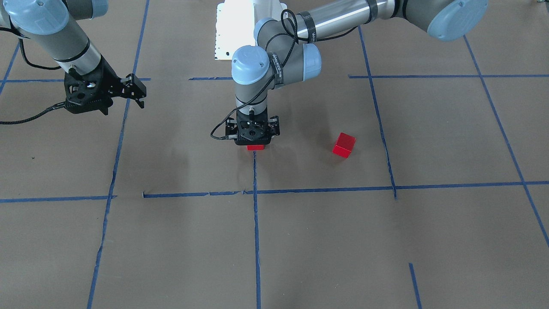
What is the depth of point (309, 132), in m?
0.922
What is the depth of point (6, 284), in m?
0.717
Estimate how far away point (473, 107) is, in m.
0.983
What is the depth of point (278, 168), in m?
0.870
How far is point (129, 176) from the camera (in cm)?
84.1
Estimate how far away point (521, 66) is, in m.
1.073
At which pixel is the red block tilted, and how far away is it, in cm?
(343, 147), 84.9 cm
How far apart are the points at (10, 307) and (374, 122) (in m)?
1.077
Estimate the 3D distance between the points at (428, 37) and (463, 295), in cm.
88.5
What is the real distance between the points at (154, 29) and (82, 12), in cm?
47.1
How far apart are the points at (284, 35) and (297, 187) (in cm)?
40.6
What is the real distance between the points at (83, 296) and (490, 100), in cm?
133.6
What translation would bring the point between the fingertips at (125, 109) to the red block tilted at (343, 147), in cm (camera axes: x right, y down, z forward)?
57.9, 9.4, 9.5
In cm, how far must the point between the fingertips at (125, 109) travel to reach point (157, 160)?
17.3
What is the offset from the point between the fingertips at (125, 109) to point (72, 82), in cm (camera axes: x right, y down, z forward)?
-1.5, -2.5, -17.3
